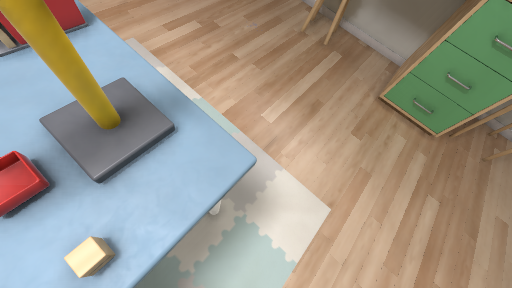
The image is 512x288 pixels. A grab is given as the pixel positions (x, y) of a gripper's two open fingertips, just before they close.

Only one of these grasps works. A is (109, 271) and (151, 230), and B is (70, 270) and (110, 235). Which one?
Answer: B

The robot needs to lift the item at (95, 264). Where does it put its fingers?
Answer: [[75, 239], [112, 276]]

